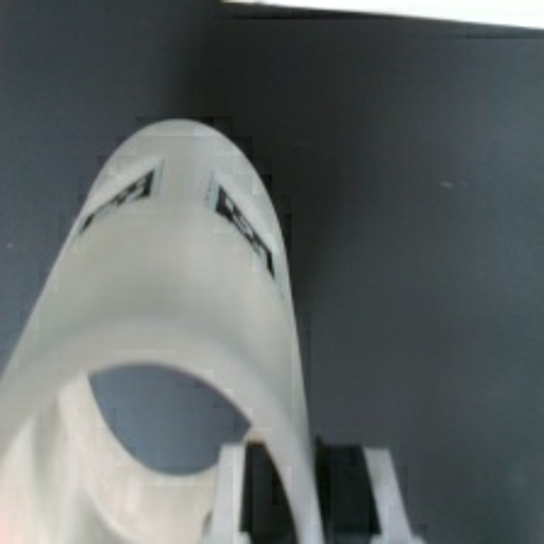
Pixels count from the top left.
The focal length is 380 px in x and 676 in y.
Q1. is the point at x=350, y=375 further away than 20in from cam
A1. No

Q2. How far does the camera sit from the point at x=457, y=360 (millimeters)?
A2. Looks like 192mm.

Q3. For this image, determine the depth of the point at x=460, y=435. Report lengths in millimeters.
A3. Estimated at 197mm.

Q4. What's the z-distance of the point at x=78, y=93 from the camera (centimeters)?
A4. Estimated at 17.8cm.

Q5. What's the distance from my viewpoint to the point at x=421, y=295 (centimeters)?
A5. About 18.8cm from the camera.

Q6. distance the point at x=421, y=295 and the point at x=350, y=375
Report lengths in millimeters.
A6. roughly 41mm

